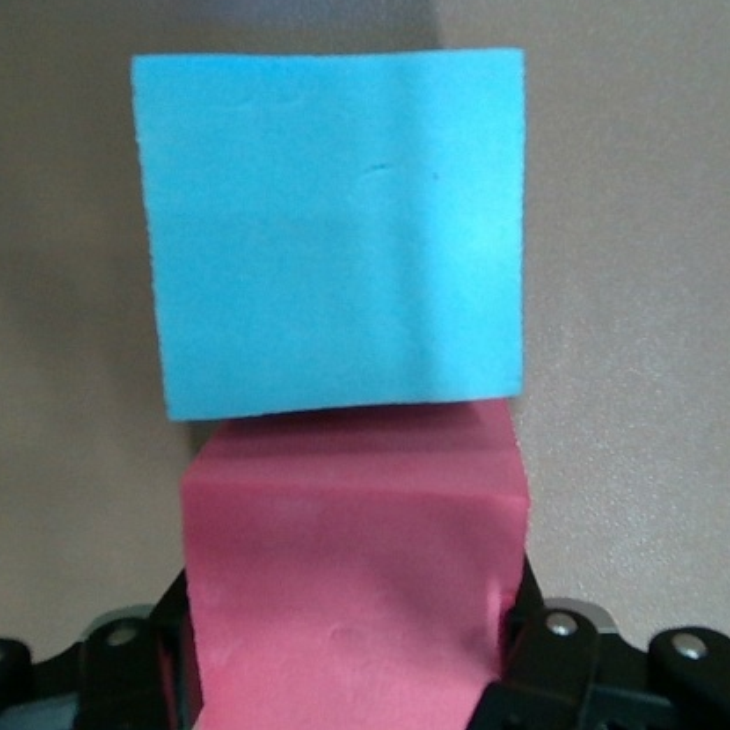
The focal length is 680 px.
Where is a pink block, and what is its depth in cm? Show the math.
Location: (354, 537)
Edges: (188, 581), (520, 563)
Apparent span = sqrt((520 - 188)**2 + (581 - 563)**2) = 332 px
True span ~ 5.7 cm
Distance = focal length * true span / apparent span = 680 * 5.7 / 332 = 11.7 cm
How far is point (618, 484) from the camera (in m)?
0.185
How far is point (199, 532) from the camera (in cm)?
11.5
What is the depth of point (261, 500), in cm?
11.4
